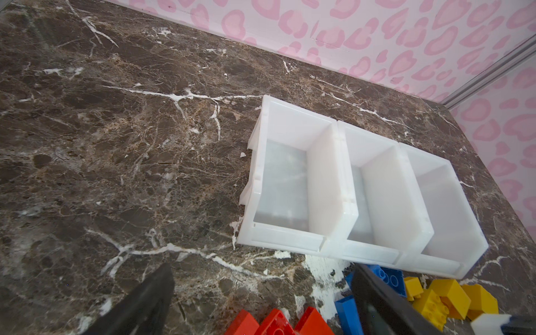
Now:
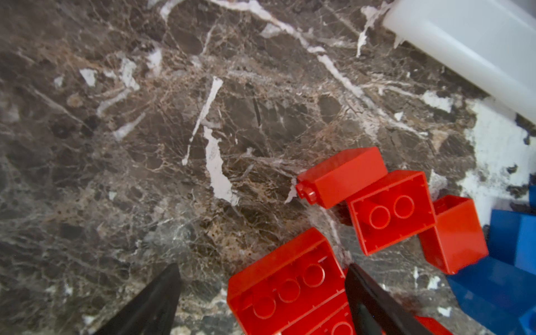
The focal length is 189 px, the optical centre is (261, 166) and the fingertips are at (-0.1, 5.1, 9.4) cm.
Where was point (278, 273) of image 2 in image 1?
out of view
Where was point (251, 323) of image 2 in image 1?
out of view
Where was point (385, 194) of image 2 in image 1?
[267, 333]
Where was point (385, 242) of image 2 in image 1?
out of view
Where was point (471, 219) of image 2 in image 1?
[320, 321]
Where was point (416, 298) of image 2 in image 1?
out of view
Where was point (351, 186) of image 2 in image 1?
out of view
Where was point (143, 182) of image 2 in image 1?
out of view
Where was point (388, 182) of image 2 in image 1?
[264, 327]
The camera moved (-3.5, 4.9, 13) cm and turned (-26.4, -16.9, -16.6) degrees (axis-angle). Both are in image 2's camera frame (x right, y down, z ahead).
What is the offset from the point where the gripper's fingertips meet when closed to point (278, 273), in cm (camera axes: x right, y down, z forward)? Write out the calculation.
In image 1: out of view, so can't triangulate
Depth by eye: about 10.9 cm
Right of the camera: about 1.0 cm
Down from the camera: about 5.8 cm
From the fingertips = (right, down, depth) - fingertips = (1.0, 5.8, 10.9) - (-0.1, 5.1, 9.4) = (1.1, 0.7, 1.5) cm
Between the fingers? maybe
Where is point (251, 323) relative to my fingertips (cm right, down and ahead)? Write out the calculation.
In image 1: out of view, so can't triangulate
Depth by eye: about 10.4 cm
Right of the camera: about -0.5 cm
Down from the camera: about 8.1 cm
From the fingertips = (right, down, depth) - fingertips = (-0.5, 8.1, 10.4) - (-0.1, 5.1, 9.4) = (-0.4, 3.0, 1.0) cm
Between the fingers? no
